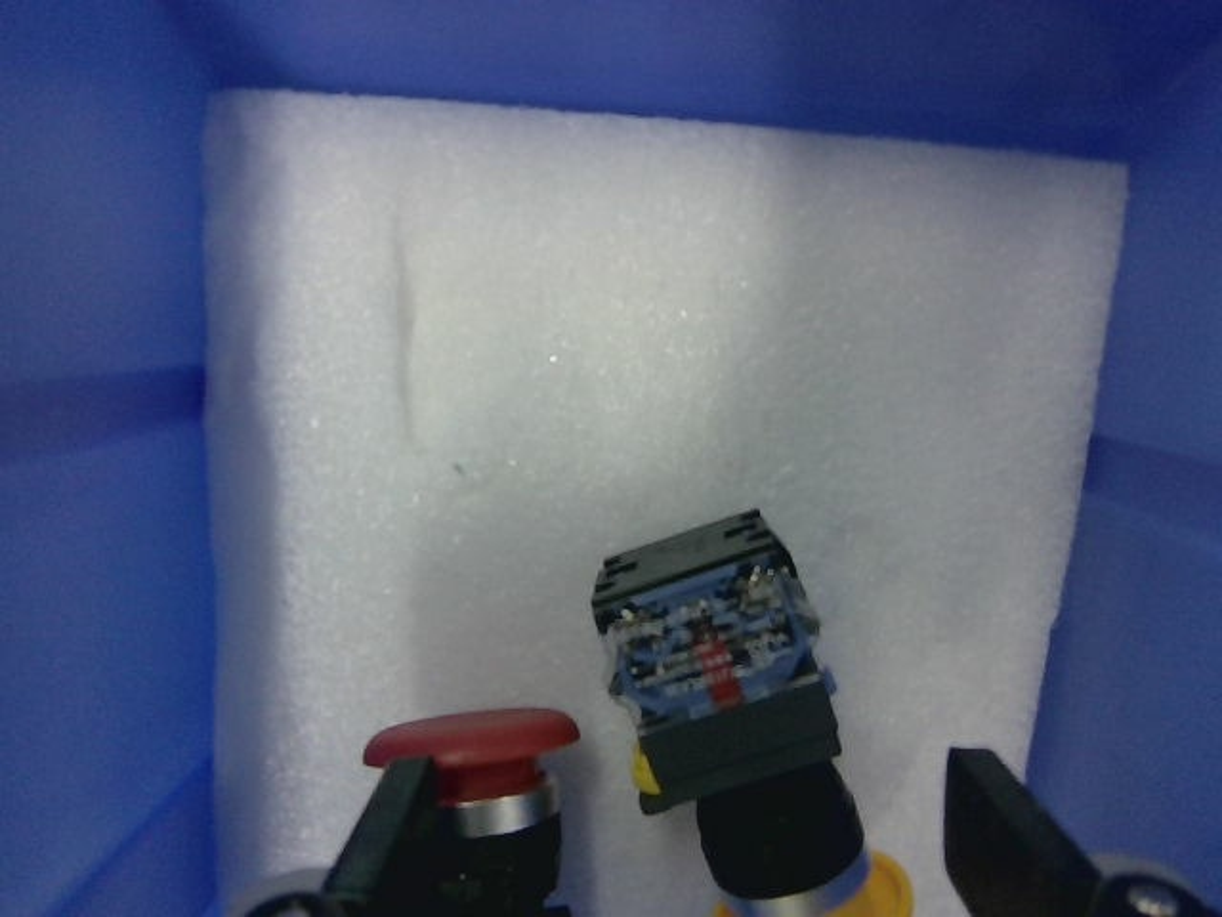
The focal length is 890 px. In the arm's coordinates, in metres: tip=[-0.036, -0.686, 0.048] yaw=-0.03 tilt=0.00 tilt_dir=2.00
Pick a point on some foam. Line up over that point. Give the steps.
Foam: pixel (524, 344)
Where the gripper would land: (682, 765)
Offset right in the image ≈ -0.030 m
Offset up in the image ≈ 0.080 m
Image right, in the arm's axes = (cos(yaw), sin(yaw)) = (cos(-0.03), sin(-0.03)) = (1.000, -0.030)
Image up, in the arm's axes = (-sin(yaw), cos(yaw)) = (0.030, 1.000)
Move = offset right × image right + offset up × image up = -0.030 × (1.000, -0.030) + 0.080 × (0.030, 1.000) = (-0.028, 0.081) m
Goal = tip + move = (-0.036, -0.686) + (-0.028, 0.081) = (-0.064, -0.605) m
Length of the move = √((-0.028)² + 0.081²) = 0.086 m
Lined up already (within 0.02 m)? 0.086 ≥ 0.02, so no
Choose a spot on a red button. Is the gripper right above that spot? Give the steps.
Red button: pixel (485, 749)
Where the gripper would land: (682, 765)
Offset right in the image ≈ -0.038 m
Offset up in the image ≈ 0.000 m
Image right, in the arm's axes = (cos(yaw), sin(yaw)) = (cos(-0.03), sin(-0.03)) = (1.000, -0.030)
Image up, in the arm's axes = (-sin(yaw), cos(yaw)) = (0.030, 1.000)
Move = offset right × image right + offset up × image up = -0.038 × (1.000, -0.030) + 0.000 × (0.030, 1.000) = (-0.038, 0.001) m
Goal = tip + move = (-0.036, -0.686) + (-0.038, 0.001) = (-0.074, -0.685) m
Length of the move = √((-0.038)² + 0.001²) = 0.038 m
Lined up (within 0.02 m)? 0.038 ≥ 0.02, so no
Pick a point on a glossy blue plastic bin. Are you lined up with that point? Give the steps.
Glossy blue plastic bin: pixel (107, 81)
Where the gripper would land: (682, 765)
Offset right in the image ≈ -0.098 m
Offset up in the image ≈ 0.126 m
Image right, in the arm's axes = (cos(yaw), sin(yaw)) = (cos(-0.03), sin(-0.03)) = (1.000, -0.030)
Image up, in the arm's axes = (-sin(yaw), cos(yaw)) = (0.030, 1.000)
Move = offset right × image right + offset up × image up = -0.098 × (1.000, -0.030) + 0.126 × (0.030, 1.000) = (-0.094, 0.129) m
Goal = tip + move = (-0.036, -0.686) + (-0.094, 0.129) = (-0.130, -0.557) m
Length of the move = √((-0.094)² + 0.129²) = 0.160 m
Lined up (within 0.02 m)? 0.160 ≥ 0.02, so no
